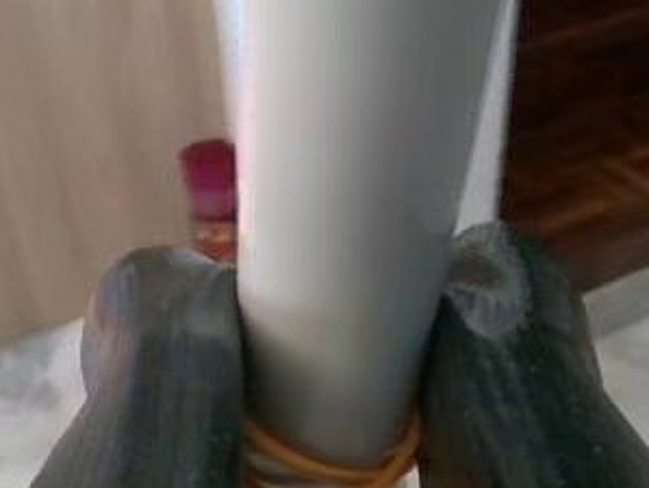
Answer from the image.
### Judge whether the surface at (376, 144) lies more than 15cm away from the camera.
No

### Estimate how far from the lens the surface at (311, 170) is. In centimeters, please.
Estimated at 7.1cm.

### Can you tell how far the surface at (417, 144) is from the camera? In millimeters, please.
The depth is 71mm.

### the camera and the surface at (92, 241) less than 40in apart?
No

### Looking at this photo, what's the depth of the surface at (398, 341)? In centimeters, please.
8.2cm or so.

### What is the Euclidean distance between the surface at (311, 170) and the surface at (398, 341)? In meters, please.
It comes to 0.020m.

